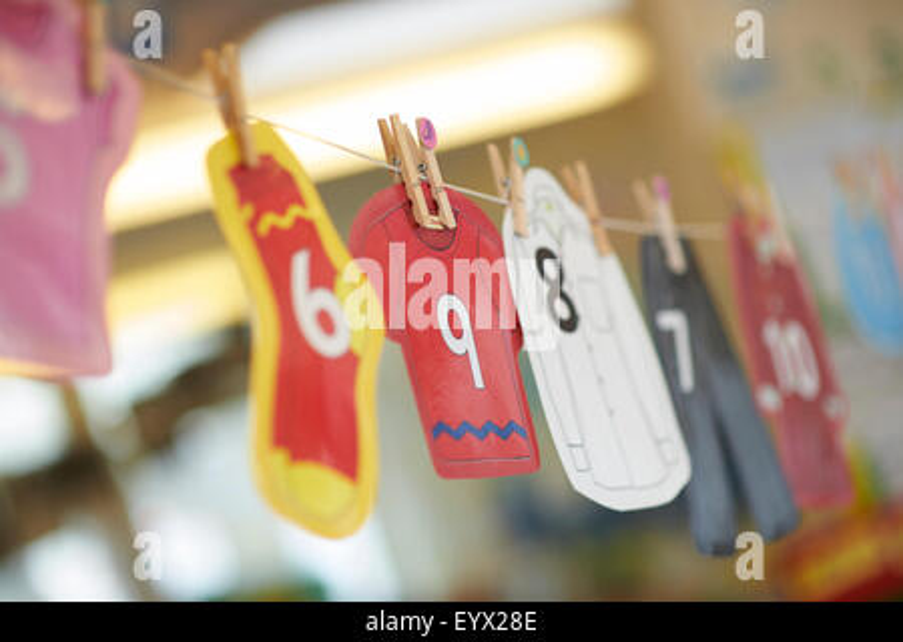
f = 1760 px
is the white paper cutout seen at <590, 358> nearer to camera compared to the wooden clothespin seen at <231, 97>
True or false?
False.
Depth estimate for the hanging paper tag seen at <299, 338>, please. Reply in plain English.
Maybe 0.920 meters.
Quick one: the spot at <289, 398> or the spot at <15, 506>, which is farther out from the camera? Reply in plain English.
The spot at <15, 506> is more distant.
